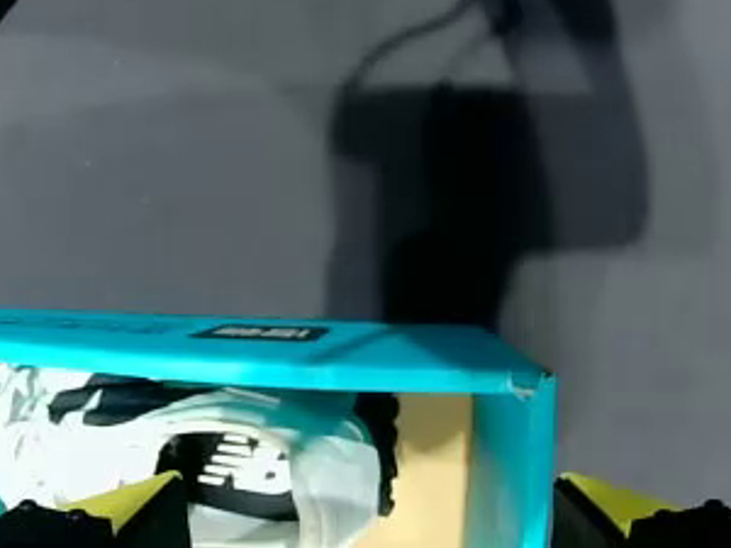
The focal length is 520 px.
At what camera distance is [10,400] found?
0.24 m

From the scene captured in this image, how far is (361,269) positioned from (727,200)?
24.6 centimetres

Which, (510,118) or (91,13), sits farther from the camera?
(91,13)

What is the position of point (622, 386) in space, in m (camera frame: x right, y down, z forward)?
(0.157, 0.068, 0.282)

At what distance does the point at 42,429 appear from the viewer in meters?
0.23

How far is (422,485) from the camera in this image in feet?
0.94

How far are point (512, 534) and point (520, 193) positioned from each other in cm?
19.2

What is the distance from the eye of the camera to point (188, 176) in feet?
1.00

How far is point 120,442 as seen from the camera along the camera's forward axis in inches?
8.09

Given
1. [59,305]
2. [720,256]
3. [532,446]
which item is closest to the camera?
[532,446]

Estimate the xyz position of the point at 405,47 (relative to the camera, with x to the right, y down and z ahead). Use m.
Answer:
(0.024, -0.140, 0.295)

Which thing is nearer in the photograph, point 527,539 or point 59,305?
point 527,539

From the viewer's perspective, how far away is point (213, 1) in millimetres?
306

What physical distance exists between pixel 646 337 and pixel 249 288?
24.4 centimetres

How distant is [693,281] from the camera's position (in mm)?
279

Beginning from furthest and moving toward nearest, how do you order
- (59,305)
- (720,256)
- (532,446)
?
(59,305), (720,256), (532,446)

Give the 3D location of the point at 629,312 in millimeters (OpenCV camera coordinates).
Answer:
(160, 23, 283)

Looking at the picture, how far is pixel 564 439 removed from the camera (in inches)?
11.23

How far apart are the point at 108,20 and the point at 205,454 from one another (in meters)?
0.31

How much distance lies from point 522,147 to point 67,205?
0.990 feet

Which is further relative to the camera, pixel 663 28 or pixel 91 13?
pixel 91 13

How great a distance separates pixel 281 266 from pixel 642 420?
0.24 meters

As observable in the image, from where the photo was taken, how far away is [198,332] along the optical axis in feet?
0.75
